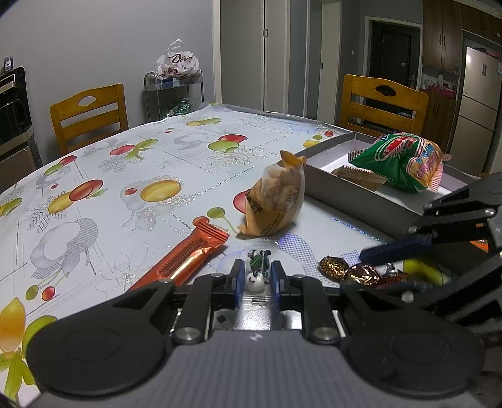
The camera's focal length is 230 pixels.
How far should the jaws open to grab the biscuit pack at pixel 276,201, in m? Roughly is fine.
It's about 0.05 m across.

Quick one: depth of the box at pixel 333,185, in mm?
Approximately 230 mm.

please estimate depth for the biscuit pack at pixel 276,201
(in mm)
194 mm or so.

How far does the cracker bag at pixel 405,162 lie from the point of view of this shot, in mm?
I'd say 232 mm.

